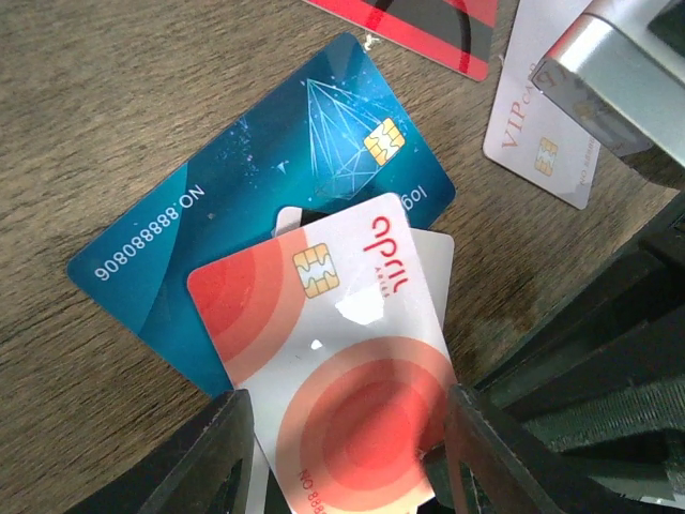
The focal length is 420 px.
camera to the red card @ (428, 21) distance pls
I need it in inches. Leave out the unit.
4.5
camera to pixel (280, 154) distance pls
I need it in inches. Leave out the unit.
3.8
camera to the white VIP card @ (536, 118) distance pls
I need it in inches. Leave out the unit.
5.4
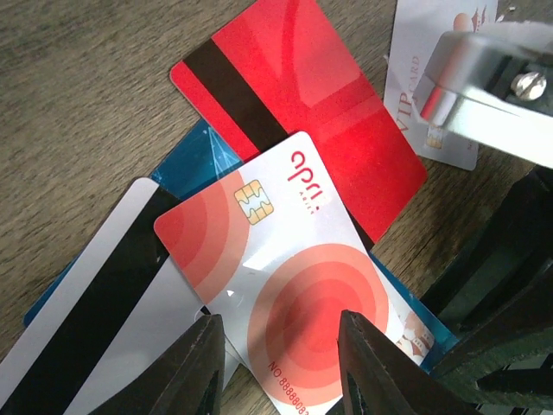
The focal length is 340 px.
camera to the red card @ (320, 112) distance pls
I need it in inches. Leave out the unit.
4.4
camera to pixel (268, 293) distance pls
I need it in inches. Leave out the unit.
4.1
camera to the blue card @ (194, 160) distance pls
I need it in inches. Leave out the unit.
3.7
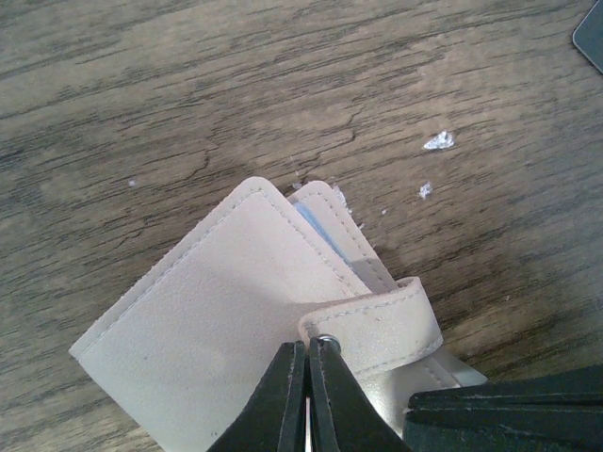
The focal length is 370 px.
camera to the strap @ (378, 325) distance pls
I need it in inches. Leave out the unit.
4.0
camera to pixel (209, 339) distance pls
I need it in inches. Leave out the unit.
3.8
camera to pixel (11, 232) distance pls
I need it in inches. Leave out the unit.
4.0
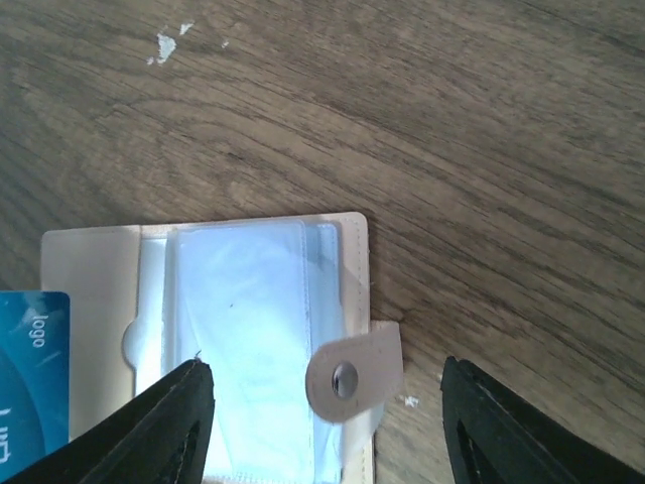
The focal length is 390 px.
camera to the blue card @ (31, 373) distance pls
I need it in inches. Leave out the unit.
5.4
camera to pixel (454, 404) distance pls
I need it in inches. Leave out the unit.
3.7
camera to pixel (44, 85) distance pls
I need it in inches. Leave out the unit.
8.2
